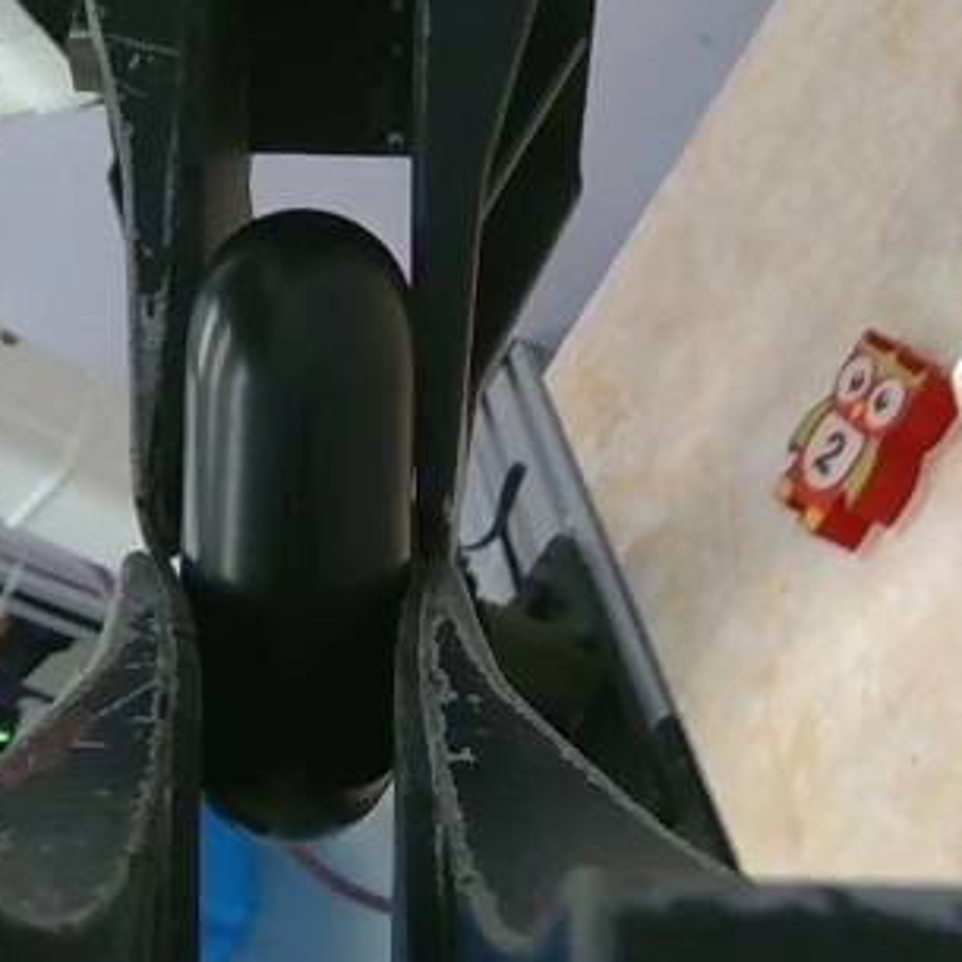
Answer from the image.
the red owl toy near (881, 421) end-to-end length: 0.070 m
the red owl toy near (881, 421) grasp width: 0.046 m
